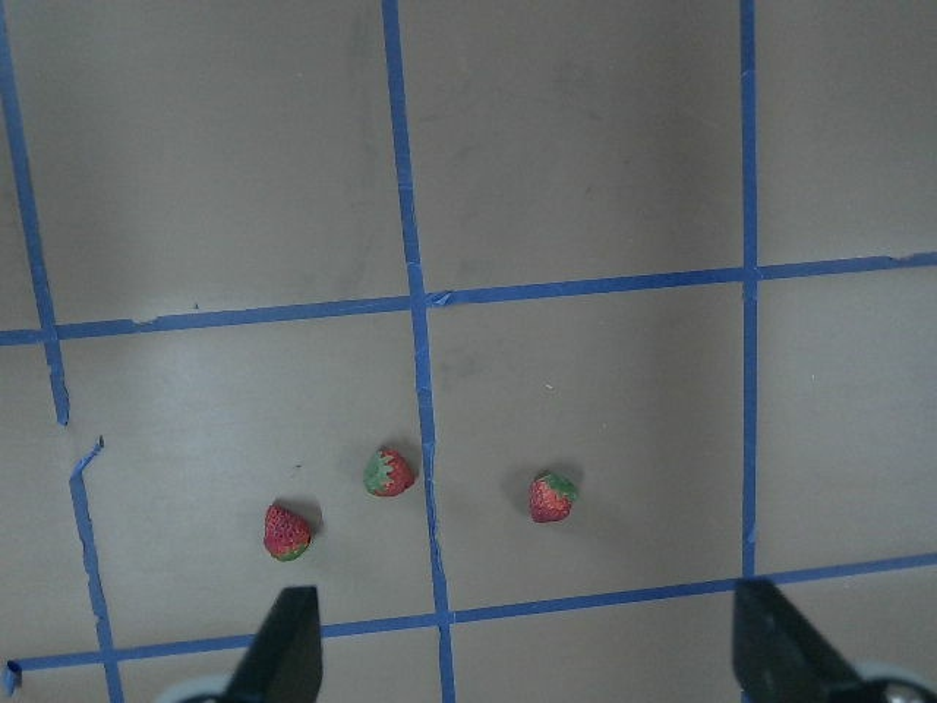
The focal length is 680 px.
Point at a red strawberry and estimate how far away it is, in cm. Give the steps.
Position in the image: (287, 533)
Edges: (265, 526), (306, 546)
Size in the image = sqrt((306 - 265)**2 + (546 - 526)**2) = 46 px
Physical size ~ 3.1 cm
Depth = focal length * physical size / size in the image = 680 * 3.1 / 46 = 45.8 cm
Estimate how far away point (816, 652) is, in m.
0.114
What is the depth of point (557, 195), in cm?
45.7
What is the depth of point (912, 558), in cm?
53.1
